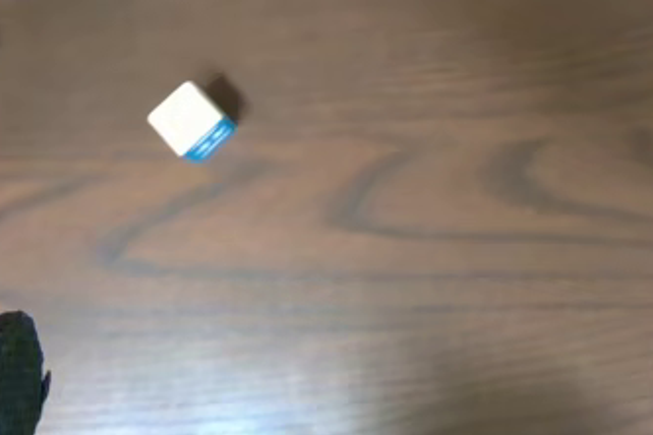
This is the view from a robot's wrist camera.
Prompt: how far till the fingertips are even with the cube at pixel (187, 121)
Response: ~24.8 centimeters

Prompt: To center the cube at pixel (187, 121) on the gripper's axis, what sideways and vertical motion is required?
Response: left: 8.7 centimeters; down: 7.3 centimeters

